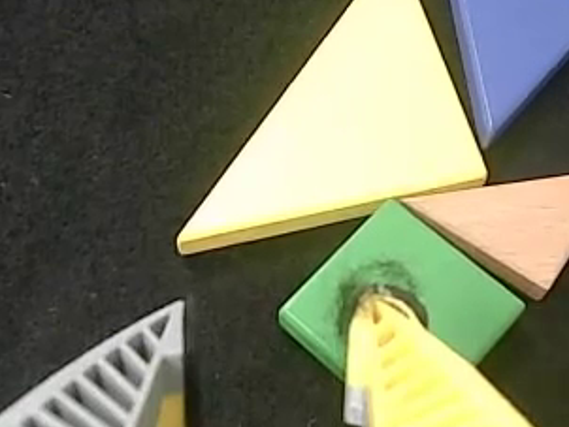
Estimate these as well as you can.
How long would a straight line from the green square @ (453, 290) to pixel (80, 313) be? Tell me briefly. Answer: About 7.6 cm apart.
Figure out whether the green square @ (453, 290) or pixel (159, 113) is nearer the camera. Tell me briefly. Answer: The green square @ (453, 290), by the look of it.
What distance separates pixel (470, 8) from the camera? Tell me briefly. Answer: Around 20.4 cm.
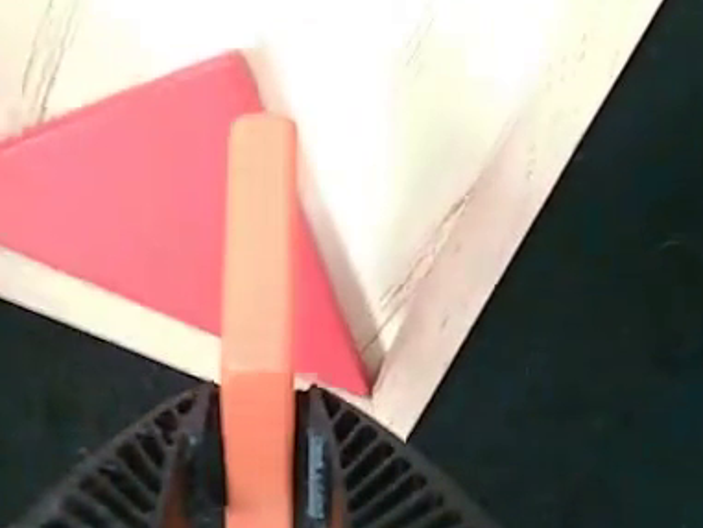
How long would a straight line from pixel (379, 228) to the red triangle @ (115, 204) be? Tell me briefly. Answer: About 4.8 cm apart.
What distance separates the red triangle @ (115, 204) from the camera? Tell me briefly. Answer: Around 14.9 cm.
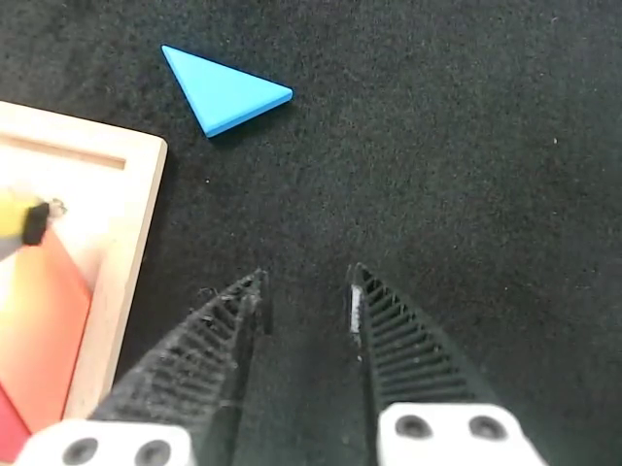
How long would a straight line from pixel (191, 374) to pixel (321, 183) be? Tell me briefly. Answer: About 9.0 cm apart.
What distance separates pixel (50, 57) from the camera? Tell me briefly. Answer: Around 15.7 cm.
